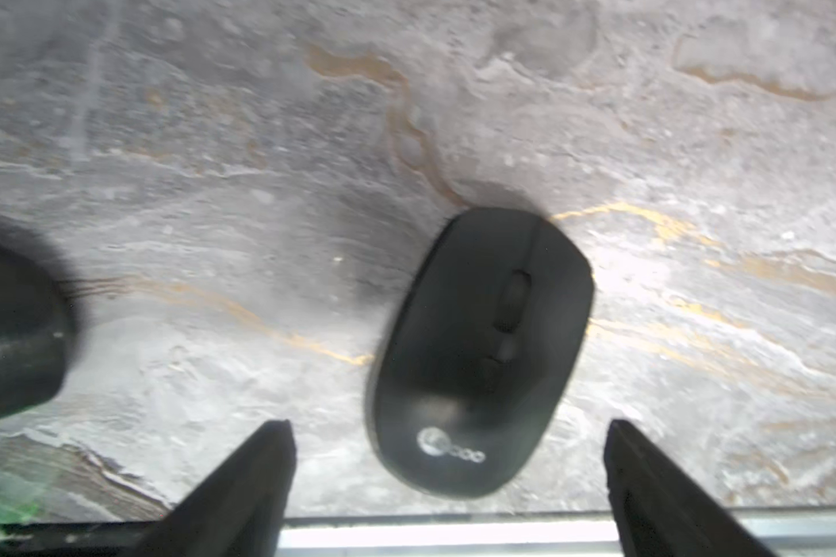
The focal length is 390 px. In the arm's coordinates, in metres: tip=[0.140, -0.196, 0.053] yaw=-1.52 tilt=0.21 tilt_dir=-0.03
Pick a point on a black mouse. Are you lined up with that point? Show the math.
Black mouse: pixel (485, 338)
Going straight down, the gripper lands at: (450, 394)
Offset right in the image ≈ 0.010 m
Offset up in the image ≈ 0.016 m
Image right, in the arm's axes = (cos(yaw), sin(yaw)) = (cos(-1.52), sin(-1.52)) = (0.051, -0.999)
Image up, in the arm's axes = (-sin(yaw), cos(yaw)) = (0.999, 0.051)
Move = offset right × image right + offset up × image up = 0.010 × (0.051, -0.999) + 0.016 × (0.999, 0.051) = (0.016, -0.009) m
Target = tip + move = (0.140, -0.196) + (0.016, -0.009) = (0.156, -0.205) m
Length of the move = √(0.016² + (-0.009)²) = 0.018 m
Lined up (within 0.02 m)? 0.018 < 0.02, so yes
